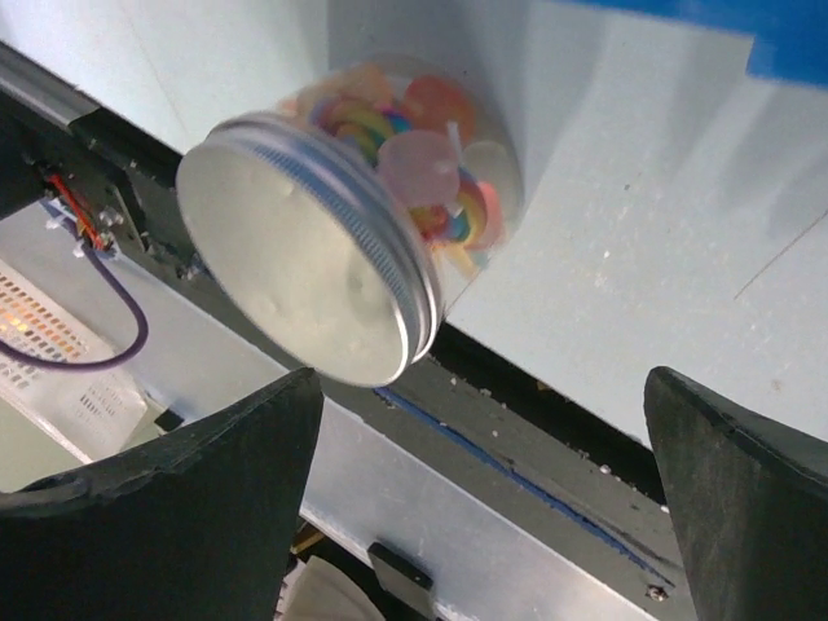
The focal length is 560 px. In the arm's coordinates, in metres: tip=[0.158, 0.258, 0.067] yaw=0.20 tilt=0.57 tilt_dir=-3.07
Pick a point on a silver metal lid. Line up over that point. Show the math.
Silver metal lid: at (312, 252)
Spot straight below the gripper: (577, 255)
Gap right in the picture ~ -0.044 m
Gap up in the picture ~ 0.030 m
Picture right, in the arm's axes = (cos(yaw), sin(yaw)) = (cos(0.20), sin(0.20)) = (0.980, 0.199)
Picture up, in the arm's axes = (-sin(yaw), cos(yaw)) = (-0.199, 0.980)
Move = gap right * picture right + gap up * picture up = -0.044 * (0.980, 0.199) + 0.030 * (-0.199, 0.980) = (-0.049, 0.021) m
Goal = tip + move = (0.158, 0.258) + (-0.049, 0.021) = (0.109, 0.279) m
Length of the move = sqrt((-0.049)**2 + 0.021**2) = 0.053 m
Lined up to begin with (within 0.02 m)? 0.053 >= 0.02, so no
